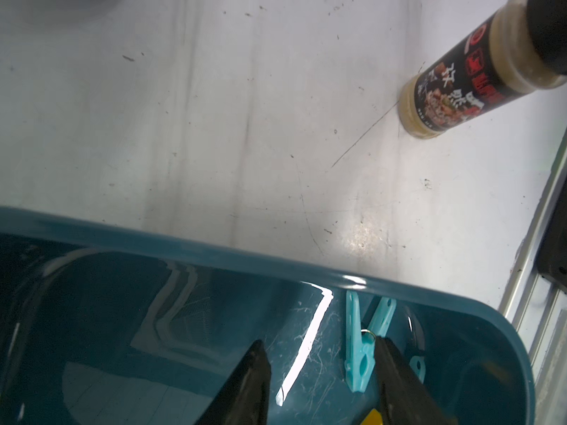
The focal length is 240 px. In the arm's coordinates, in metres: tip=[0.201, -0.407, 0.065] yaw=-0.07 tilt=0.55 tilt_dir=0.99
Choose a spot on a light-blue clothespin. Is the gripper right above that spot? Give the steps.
Light-blue clothespin: at (360, 362)
Where the gripper would land: (294, 306)
Error right in the picture ~ 0.037 m
Error up in the picture ~ -0.032 m
Picture right, in the arm's axes = (cos(yaw), sin(yaw)) = (cos(-0.07), sin(-0.07)) = (0.998, -0.070)
Picture up, in the arm's axes = (-sin(yaw), cos(yaw)) = (0.070, 0.998)
Move = error right * picture right + error up * picture up = 0.037 * (0.998, -0.070) + (-0.032) * (0.070, 0.998) = (0.035, -0.035) m
New position = tip + move = (0.201, -0.407) + (0.035, -0.035) = (0.236, -0.442) m
Distance to move = sqrt(0.035**2 + (-0.035)**2) = 0.049 m
Lined up (within 0.02 m)? 0.049 >= 0.02, so no
